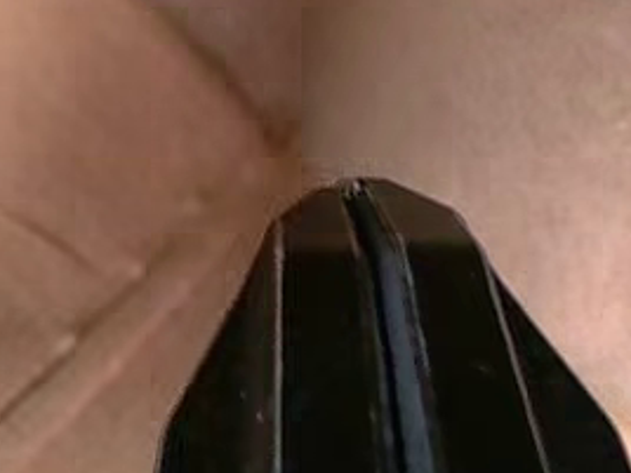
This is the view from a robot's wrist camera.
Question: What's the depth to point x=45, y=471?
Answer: 9.0 cm

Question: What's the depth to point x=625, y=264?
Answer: 11.5 cm

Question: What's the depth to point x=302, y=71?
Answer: 10.8 cm

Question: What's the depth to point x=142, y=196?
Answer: 9.8 cm

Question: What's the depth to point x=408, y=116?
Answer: 10.7 cm

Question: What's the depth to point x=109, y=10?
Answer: 10.3 cm

